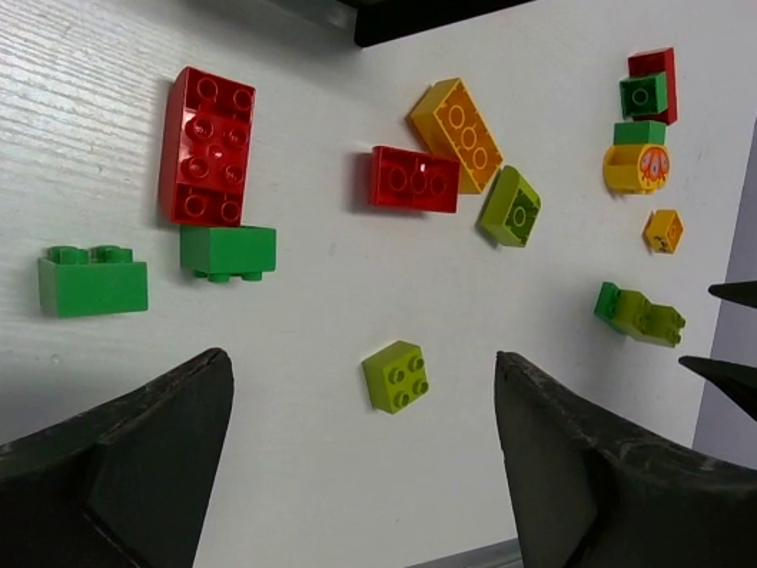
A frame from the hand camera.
If the picture were rotated 270 degrees clockwise, would the orange-yellow brick seen at (447, 122) appear below or above the green brick seen at (218, 255)?
above
Once the picture is given a quarter turn to the left, is the green brick seen at (218, 255) positioned lower or higher than the yellow-green brick seen at (394, 372)?
lower
